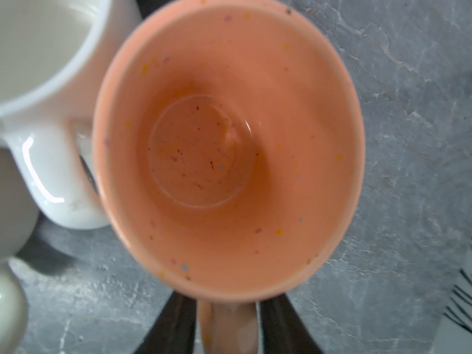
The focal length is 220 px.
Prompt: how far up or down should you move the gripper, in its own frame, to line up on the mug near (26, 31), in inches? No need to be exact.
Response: 4 up

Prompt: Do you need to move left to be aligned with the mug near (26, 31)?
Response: Yes

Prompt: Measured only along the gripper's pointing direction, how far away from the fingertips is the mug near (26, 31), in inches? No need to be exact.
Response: 3

